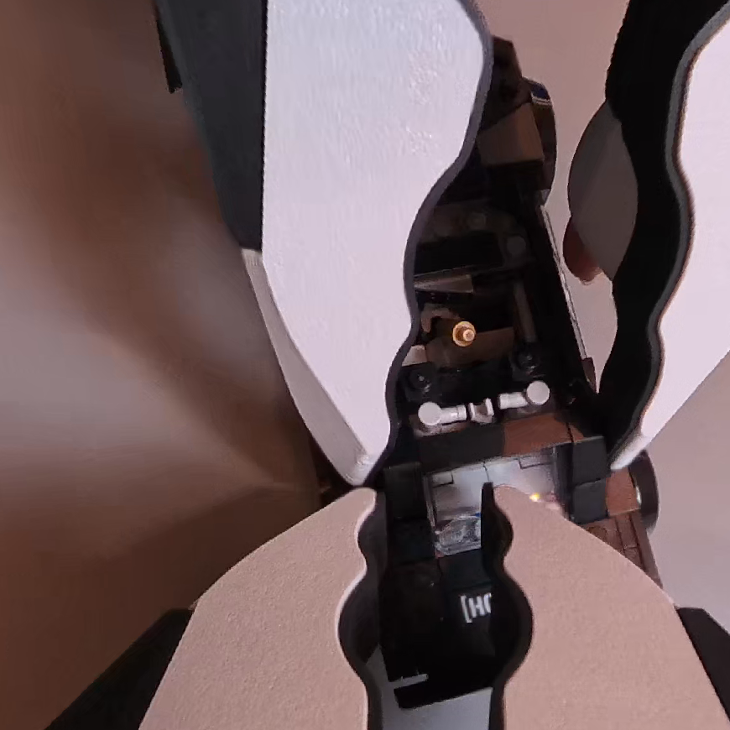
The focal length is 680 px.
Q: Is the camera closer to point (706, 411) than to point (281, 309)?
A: no
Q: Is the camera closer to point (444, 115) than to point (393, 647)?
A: yes
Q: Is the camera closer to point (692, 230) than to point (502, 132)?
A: yes
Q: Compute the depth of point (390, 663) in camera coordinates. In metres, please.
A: 0.133
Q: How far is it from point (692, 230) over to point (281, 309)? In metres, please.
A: 0.065
